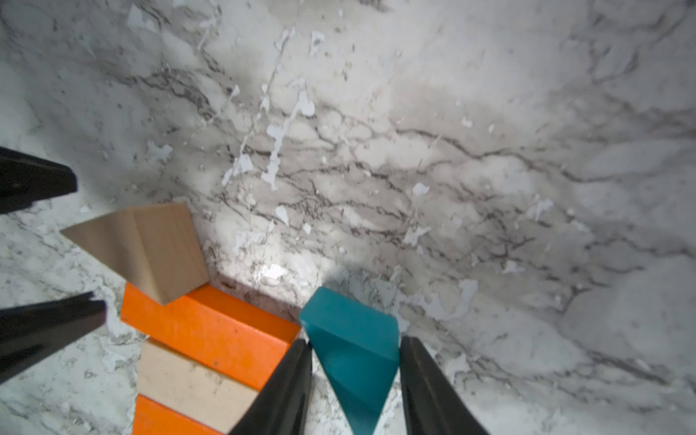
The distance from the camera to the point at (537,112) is 9.6 cm.
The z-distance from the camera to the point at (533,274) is 10.3 cm.
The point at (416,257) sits 11.0 cm from the camera.
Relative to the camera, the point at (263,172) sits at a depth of 11.6 cm.
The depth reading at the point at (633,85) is 9.0 cm.
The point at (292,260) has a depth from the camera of 11.9 cm.
